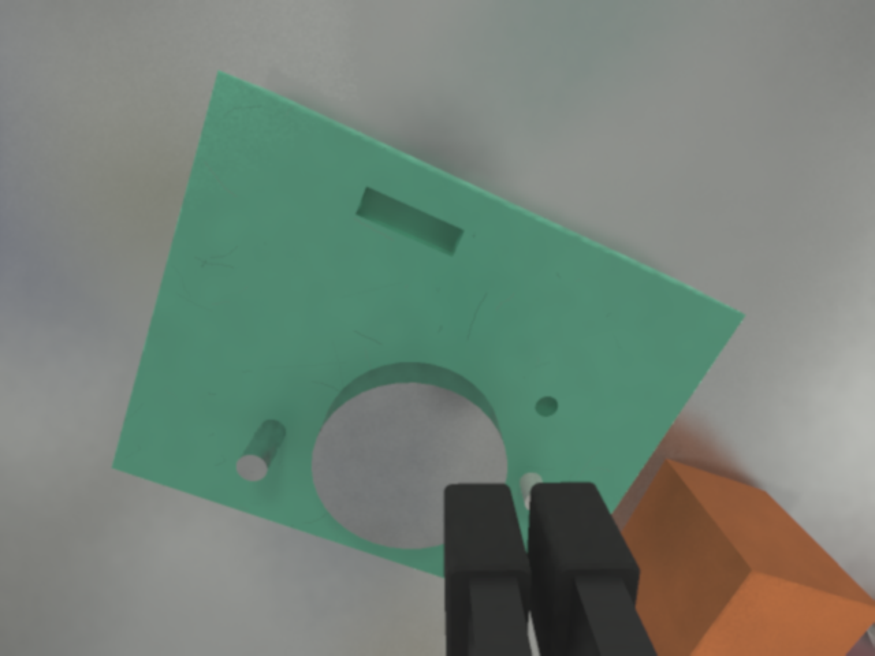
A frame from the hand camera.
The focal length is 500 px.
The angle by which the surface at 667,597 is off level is 90°.
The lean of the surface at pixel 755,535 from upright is 0°.
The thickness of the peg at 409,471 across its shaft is 5 cm.
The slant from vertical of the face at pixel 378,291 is 90°.
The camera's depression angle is 71°.
